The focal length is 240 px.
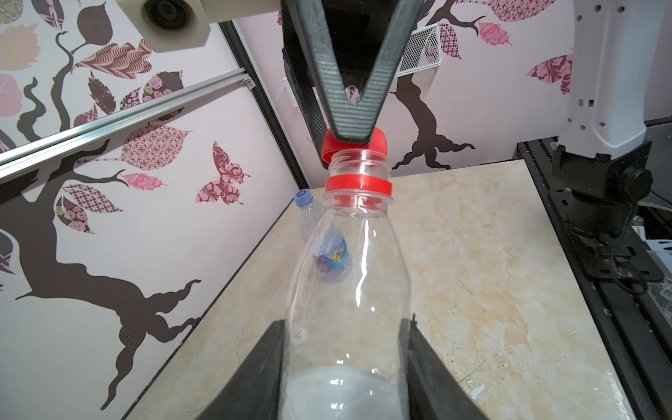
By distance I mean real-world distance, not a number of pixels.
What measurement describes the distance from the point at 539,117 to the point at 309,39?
73.4 cm

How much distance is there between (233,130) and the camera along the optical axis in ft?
2.417

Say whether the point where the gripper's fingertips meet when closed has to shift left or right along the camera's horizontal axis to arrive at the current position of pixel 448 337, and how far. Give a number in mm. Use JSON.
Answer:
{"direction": "right", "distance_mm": 157}

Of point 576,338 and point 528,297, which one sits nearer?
point 576,338

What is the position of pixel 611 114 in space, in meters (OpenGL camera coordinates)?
(0.301, 0.089, -0.258)

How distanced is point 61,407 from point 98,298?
161 mm

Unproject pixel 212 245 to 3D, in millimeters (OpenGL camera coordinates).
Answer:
(-348, -114, -648)

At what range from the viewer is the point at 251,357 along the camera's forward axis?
0.073 m

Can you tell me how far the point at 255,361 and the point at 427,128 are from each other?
739 mm

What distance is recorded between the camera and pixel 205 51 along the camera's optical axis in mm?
687

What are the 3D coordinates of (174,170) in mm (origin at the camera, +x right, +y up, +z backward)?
(-411, 72, -585)

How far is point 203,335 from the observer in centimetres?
51.5

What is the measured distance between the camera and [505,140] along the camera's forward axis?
0.649 metres

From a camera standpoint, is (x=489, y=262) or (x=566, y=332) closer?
(x=566, y=332)

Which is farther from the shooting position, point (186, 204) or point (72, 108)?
point (186, 204)

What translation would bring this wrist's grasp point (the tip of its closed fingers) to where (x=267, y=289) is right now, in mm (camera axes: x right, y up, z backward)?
(-167, -144, -457)

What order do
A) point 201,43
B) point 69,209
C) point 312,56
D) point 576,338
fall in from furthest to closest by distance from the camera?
point 69,209, point 576,338, point 201,43, point 312,56

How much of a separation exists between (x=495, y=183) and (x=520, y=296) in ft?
0.926

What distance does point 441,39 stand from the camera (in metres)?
0.575

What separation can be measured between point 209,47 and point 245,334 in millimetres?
743

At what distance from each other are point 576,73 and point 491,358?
34.4 centimetres

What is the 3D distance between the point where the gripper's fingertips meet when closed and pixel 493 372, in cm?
30.9

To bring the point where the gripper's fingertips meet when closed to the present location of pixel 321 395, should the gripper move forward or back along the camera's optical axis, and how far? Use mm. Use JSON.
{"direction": "back", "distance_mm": 25}

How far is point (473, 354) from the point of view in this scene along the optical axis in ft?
1.021

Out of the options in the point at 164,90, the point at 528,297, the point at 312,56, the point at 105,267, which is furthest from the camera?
the point at 164,90

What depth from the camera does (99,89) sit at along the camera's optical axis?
1.576 ft

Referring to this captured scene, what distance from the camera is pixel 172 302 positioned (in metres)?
0.553
